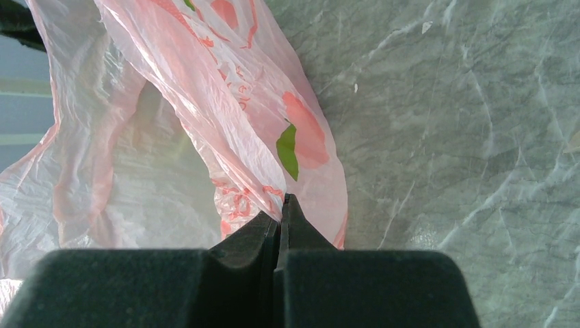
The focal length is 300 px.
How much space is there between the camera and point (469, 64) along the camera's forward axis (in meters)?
0.216

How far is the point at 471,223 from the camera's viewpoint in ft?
0.743

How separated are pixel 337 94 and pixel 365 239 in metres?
0.143

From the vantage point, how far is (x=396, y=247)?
0.268 metres

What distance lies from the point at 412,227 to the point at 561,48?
0.161 m

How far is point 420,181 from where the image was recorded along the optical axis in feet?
0.811

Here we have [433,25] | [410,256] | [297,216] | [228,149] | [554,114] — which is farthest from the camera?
[433,25]

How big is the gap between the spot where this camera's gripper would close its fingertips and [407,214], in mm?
152

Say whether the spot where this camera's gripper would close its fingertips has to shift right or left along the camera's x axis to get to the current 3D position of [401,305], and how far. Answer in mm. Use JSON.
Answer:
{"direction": "right", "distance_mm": 16}

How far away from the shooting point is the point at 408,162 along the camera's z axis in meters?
0.252

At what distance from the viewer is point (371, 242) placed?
28.3cm

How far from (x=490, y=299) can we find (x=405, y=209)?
0.089 meters

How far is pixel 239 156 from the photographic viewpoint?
13.5 centimetres

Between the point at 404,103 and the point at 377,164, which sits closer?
the point at 404,103

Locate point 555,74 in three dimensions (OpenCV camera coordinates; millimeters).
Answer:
(165, -56, 186)

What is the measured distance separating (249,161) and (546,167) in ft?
0.642

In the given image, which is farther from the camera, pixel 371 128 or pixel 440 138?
pixel 371 128

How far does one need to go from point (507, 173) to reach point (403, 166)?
0.245ft

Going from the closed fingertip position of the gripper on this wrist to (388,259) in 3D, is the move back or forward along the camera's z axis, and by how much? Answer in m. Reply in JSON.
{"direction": "back", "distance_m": 0.117}

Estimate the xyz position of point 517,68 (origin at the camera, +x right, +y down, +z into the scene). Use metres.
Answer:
(0.150, -0.064, 0.198)

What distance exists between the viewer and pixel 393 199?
10.41 inches

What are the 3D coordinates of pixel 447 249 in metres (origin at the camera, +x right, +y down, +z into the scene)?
(0.124, 0.071, 0.239)

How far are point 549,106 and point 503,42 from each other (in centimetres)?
5.2

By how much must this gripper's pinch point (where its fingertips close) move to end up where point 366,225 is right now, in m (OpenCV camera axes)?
(0.074, 0.042, 0.136)

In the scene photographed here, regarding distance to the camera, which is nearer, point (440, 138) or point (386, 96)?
point (440, 138)

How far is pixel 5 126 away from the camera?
719mm

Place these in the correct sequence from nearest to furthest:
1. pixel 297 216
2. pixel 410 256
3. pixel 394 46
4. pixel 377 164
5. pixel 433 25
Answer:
pixel 410 256 → pixel 297 216 → pixel 433 25 → pixel 394 46 → pixel 377 164
